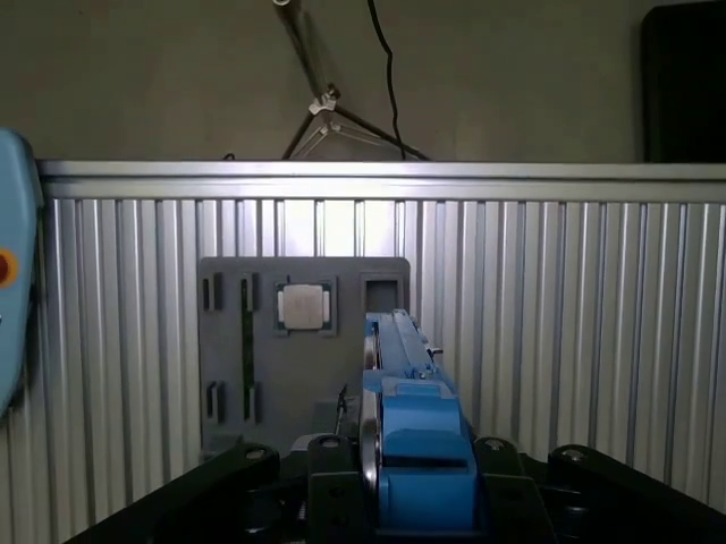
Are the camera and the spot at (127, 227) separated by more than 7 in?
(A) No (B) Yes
(B) Yes
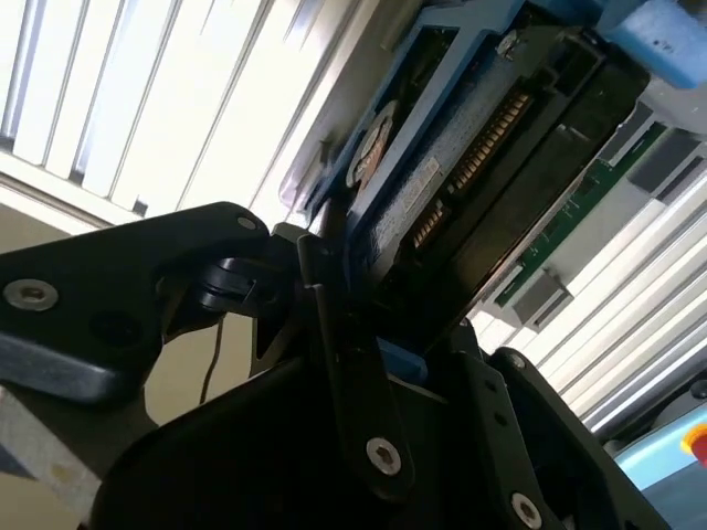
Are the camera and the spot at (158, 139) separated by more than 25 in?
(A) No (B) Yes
(A) No
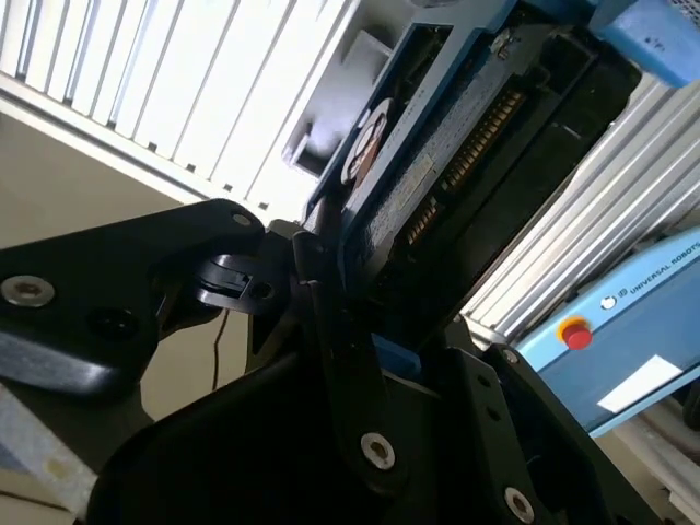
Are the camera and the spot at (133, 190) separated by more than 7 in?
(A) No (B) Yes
(B) Yes
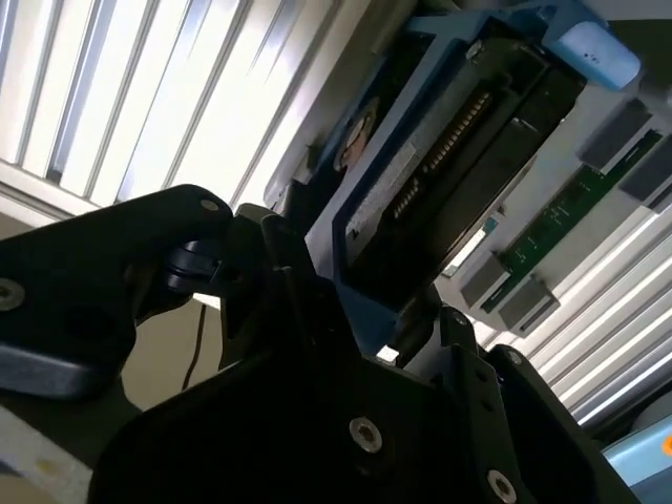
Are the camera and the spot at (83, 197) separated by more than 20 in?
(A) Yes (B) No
(B) No
